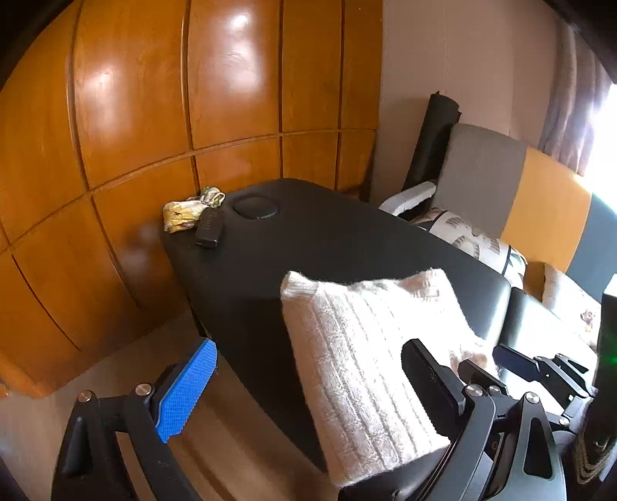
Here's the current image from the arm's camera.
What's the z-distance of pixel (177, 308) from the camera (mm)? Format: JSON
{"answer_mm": 1020}
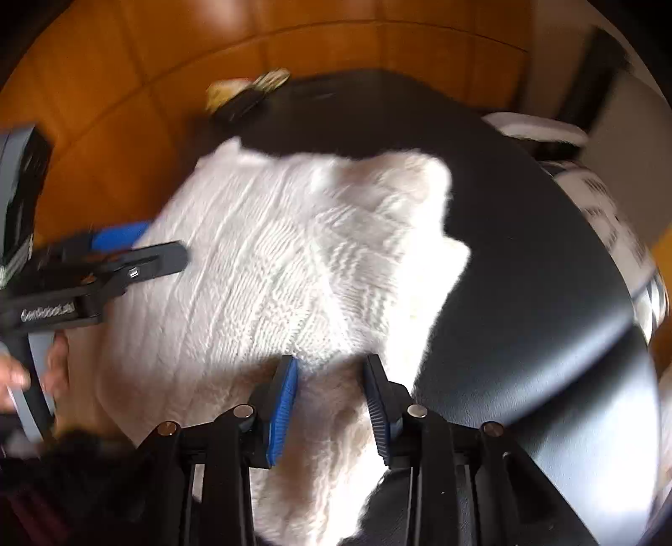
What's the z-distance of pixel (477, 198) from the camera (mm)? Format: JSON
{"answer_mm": 221}
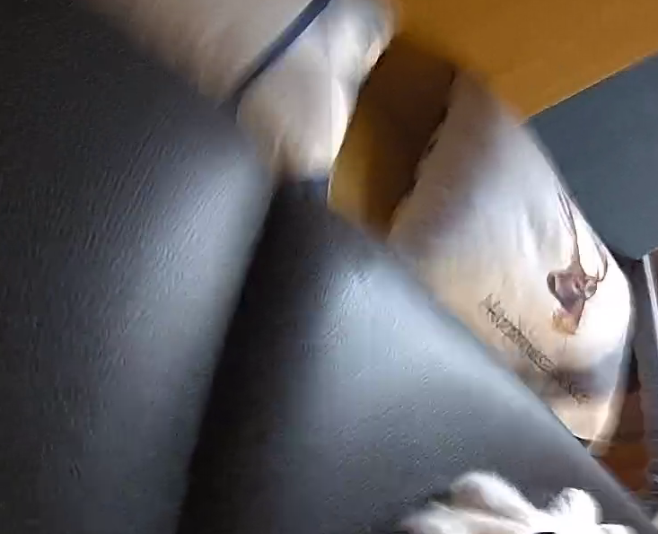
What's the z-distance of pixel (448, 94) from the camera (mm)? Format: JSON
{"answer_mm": 594}
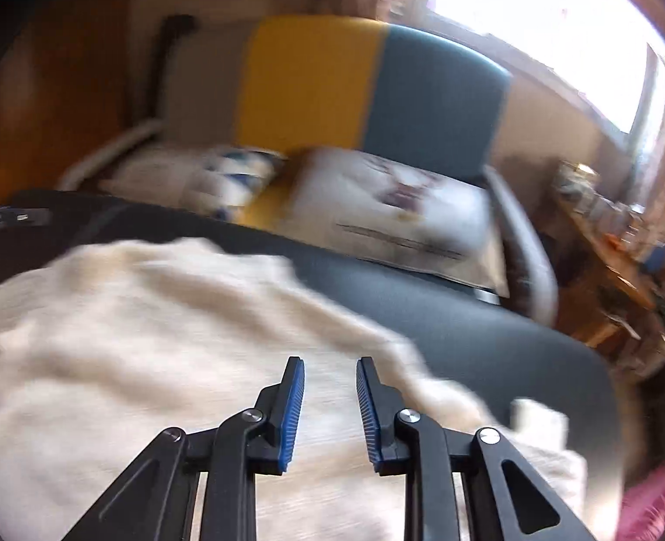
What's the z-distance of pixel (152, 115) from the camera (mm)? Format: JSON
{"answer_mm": 680}
